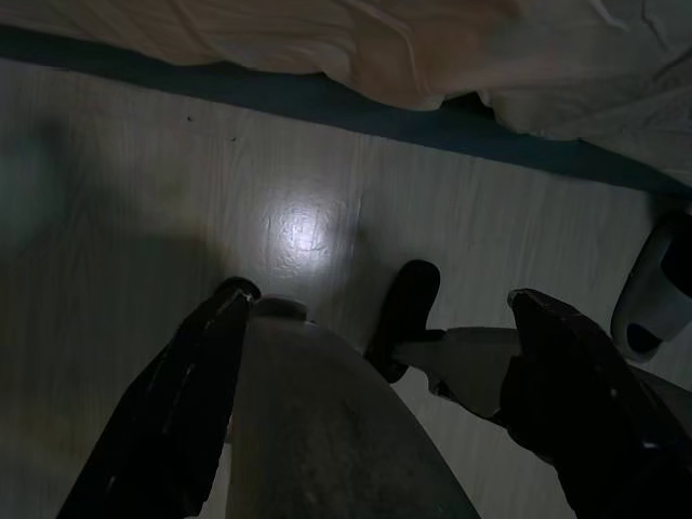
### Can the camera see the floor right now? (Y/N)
Y

